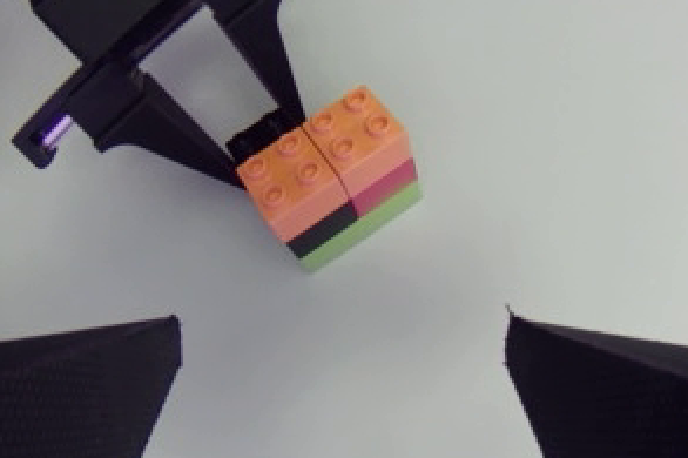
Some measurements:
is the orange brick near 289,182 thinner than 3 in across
yes
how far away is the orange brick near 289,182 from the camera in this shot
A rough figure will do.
8 in
